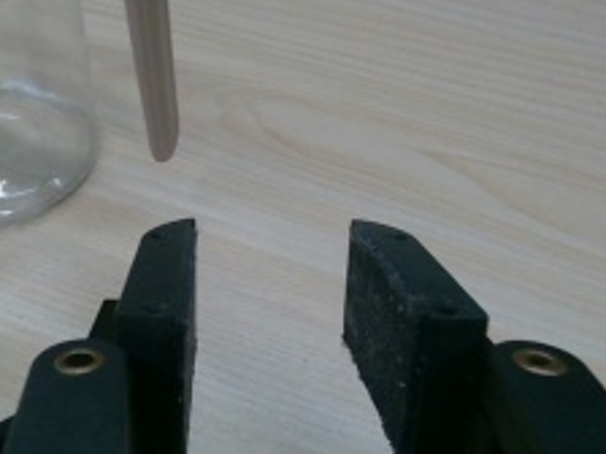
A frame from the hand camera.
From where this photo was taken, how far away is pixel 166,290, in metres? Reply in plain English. Seen from the camera, pixel 166,290 lies at a depth of 0.076 metres.
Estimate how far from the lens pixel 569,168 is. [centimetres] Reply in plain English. Along the camera's viewing axis, pixel 569,168 is 23.8 centimetres out.
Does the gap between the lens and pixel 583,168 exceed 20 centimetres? Yes.
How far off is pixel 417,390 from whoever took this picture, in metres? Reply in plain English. From the lens, pixel 417,390 is about 0.077 metres away.
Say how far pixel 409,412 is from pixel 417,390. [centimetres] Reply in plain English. The distance from pixel 409,412 to pixel 417,390 is 0.4 centimetres.
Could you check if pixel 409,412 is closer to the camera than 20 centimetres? Yes.
